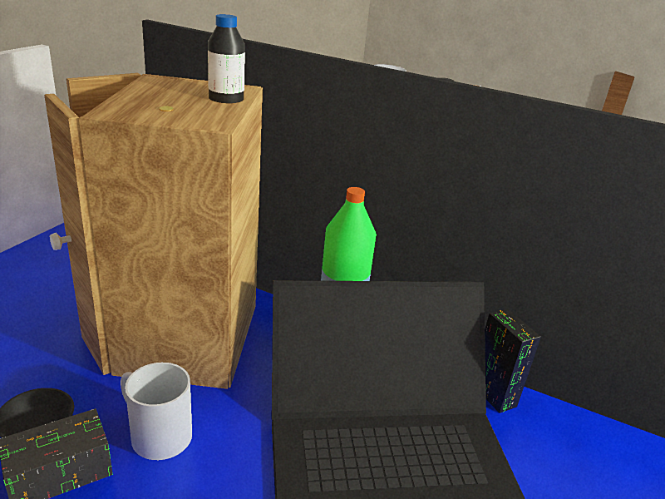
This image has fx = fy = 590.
The distance of point (8, 341) from the mug seen at (162, 421) is about 16.3 in.
In the real scene, the box seen at (507, 358) and the bowl seen at (34, 410) are separated by 29.5 in, point to point.
Of the box seen at (507, 358) and the mug seen at (162, 421), the more distant from the viewpoint is the box.
Point (500, 180) is at a depth of 49.3 in.
